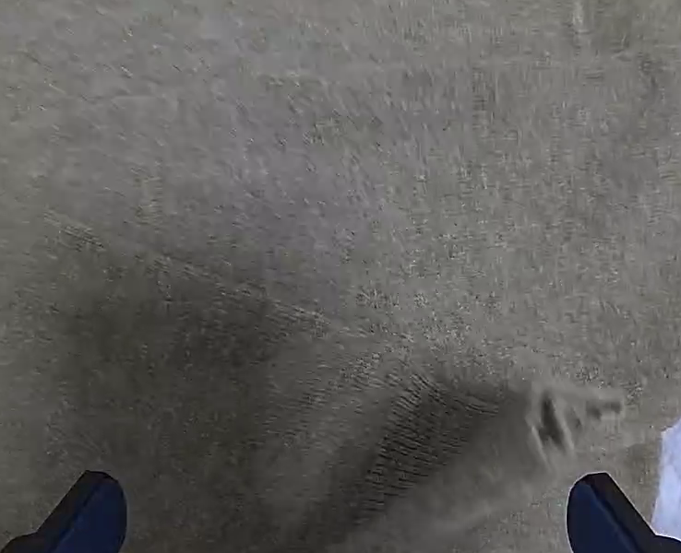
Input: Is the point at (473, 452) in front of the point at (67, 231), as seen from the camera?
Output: no
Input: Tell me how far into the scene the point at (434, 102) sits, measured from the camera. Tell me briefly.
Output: About 16.3cm.
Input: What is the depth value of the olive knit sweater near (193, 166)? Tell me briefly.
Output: 14.9cm from the camera.
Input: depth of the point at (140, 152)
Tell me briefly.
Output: Approximately 14.5cm.
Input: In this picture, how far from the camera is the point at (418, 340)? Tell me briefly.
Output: I'd estimate 16.4cm.
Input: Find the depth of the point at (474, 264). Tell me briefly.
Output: It's 16.7cm away.
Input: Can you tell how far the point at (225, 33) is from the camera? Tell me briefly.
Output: 14.9cm from the camera.
